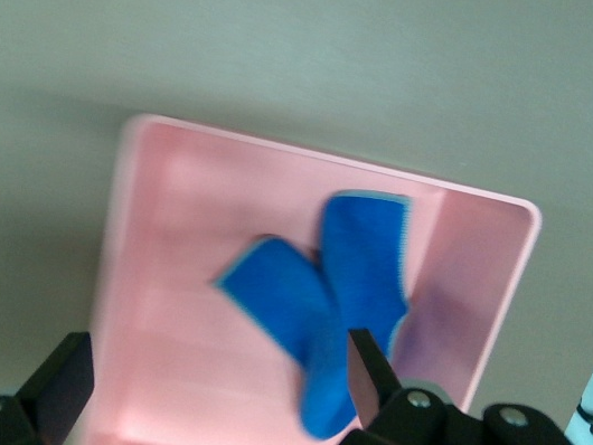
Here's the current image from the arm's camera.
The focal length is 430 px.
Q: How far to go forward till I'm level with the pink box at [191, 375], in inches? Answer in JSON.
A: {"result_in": 7.8}
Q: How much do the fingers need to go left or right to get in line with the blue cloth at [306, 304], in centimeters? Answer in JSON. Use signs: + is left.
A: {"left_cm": -5.6}
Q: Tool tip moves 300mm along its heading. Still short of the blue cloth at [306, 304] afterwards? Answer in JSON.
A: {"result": false}
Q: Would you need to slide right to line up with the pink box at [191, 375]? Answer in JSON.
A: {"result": false}
